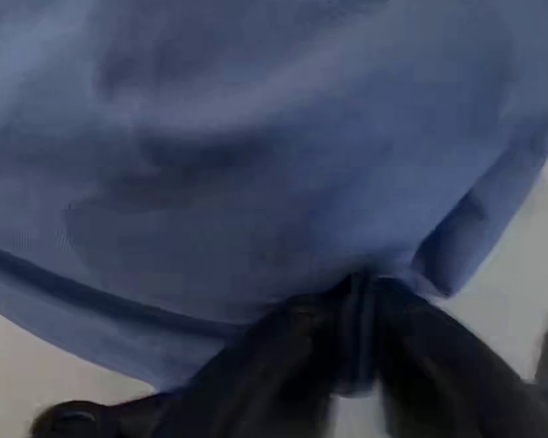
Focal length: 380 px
What's the z-distance of point (541, 156) from the camera?
[a] 108 mm [b] 209 mm [c] 56 mm
a
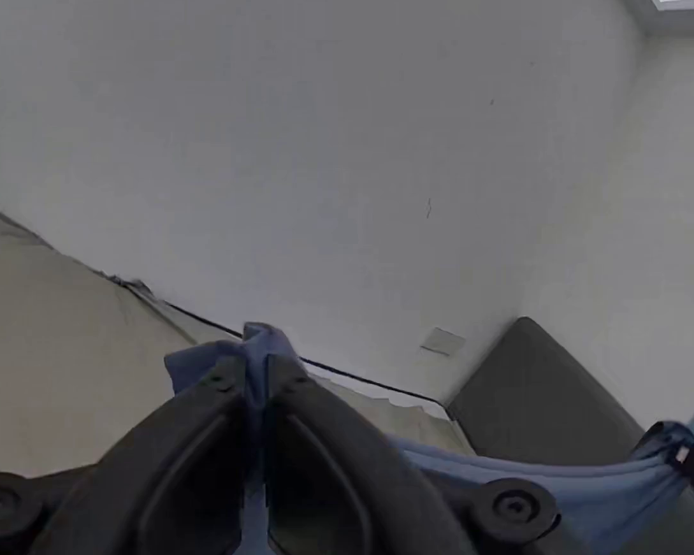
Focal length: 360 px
What's the z-distance of point (443, 263) from the camera?
[a] 1195 mm [b] 2284 mm [c] 4365 mm
a
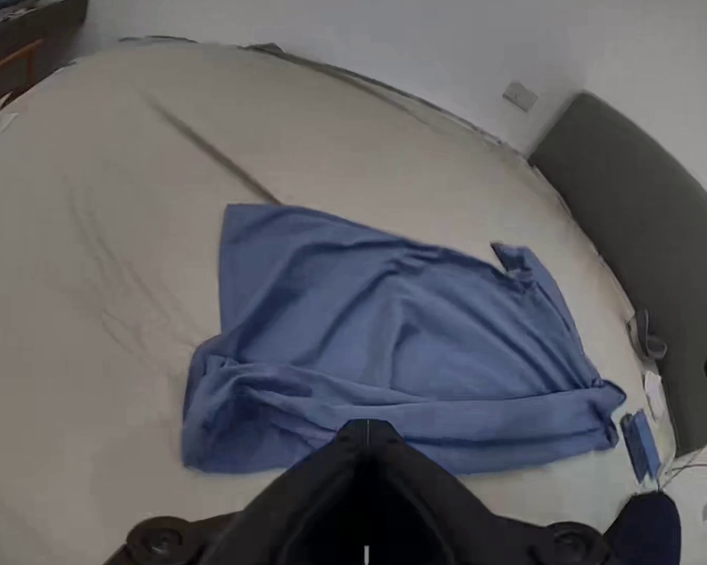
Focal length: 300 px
What's the z-distance of point (252, 478) from the camera?
[a] 268 mm [b] 189 mm
b
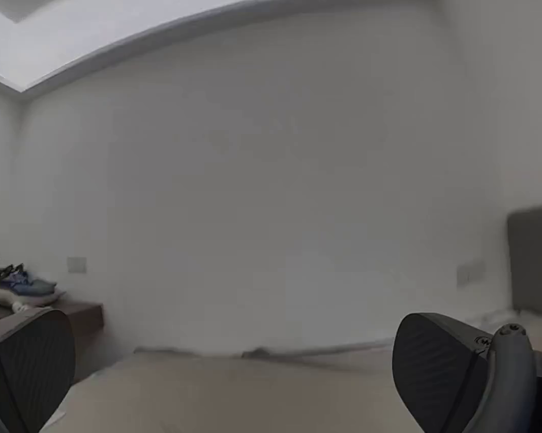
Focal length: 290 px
What's the z-distance of point (112, 147) from the camera?
[a] 1520 mm [b] 5828 mm [c] 2976 mm
a
